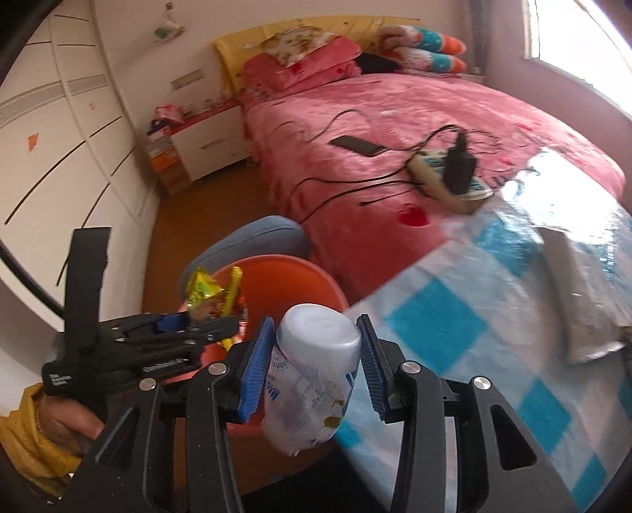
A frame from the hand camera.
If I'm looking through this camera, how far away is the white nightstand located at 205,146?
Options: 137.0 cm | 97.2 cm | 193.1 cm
137.0 cm
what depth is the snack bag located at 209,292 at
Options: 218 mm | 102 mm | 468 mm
218 mm
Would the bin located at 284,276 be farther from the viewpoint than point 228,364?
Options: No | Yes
Yes
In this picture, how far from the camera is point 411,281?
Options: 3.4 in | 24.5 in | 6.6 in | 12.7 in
6.6 in
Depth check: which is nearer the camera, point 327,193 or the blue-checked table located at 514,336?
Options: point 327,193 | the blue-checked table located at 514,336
the blue-checked table located at 514,336
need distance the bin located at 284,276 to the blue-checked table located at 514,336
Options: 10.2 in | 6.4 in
10.2 in
